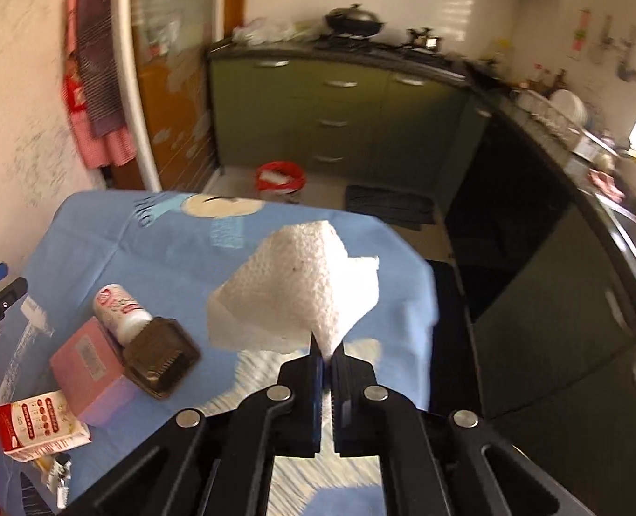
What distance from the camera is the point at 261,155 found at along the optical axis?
1537 mm

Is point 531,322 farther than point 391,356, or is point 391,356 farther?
point 531,322

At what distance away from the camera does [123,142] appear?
2.789ft

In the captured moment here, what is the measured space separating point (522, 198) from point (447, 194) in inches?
24.93

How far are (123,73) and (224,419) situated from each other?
3.503ft

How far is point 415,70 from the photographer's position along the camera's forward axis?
111.8cm

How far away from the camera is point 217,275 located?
1.062ft

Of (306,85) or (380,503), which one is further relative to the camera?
(306,85)

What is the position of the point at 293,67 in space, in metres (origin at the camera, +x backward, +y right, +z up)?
(-1.173, -0.124, 0.928)

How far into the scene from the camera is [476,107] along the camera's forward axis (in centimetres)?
103.4

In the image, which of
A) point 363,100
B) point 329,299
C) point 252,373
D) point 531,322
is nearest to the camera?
point 329,299

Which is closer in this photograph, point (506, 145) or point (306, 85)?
point (506, 145)

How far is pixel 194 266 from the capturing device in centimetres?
32.8

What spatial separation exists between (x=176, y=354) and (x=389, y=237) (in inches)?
11.43

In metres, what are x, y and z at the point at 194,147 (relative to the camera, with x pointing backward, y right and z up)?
(-1.317, -0.641, 0.575)

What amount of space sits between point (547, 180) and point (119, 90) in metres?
1.422

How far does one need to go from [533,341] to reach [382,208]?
1.086 m

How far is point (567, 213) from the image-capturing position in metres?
0.544

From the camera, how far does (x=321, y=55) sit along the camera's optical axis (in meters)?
1.122

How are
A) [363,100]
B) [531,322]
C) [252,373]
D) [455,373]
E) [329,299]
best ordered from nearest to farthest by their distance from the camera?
[329,299]
[252,373]
[531,322]
[455,373]
[363,100]

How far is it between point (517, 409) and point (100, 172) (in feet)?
5.766

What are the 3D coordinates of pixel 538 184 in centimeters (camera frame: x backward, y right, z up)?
(-66.8, 66.9, 23.1)

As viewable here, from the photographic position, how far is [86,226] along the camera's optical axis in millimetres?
357
